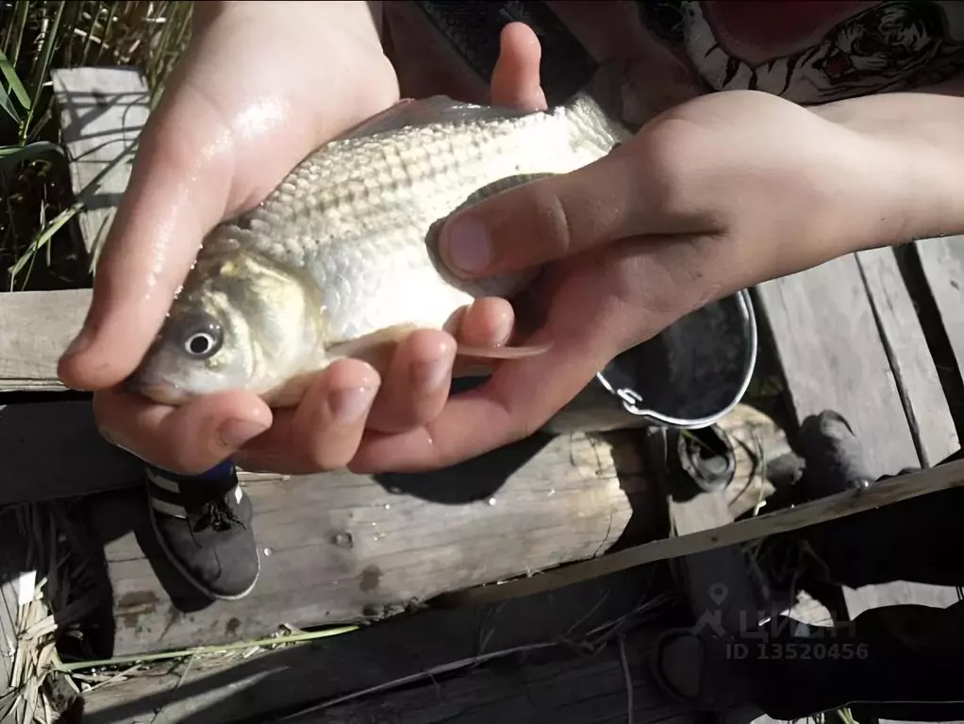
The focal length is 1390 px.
<question>I want the one farther from the camera, the surface at 88,357 or the surface at 876,106.</question>
<answer>the surface at 876,106</answer>
<question>The surface at 876,106 and the black sneaker located at 206,529: distance in m?</question>
<answer>0.82m</answer>
<question>Distance from the surface at 949,104 to the surface at 739,171 in m?</question>
<answer>0.27m</answer>
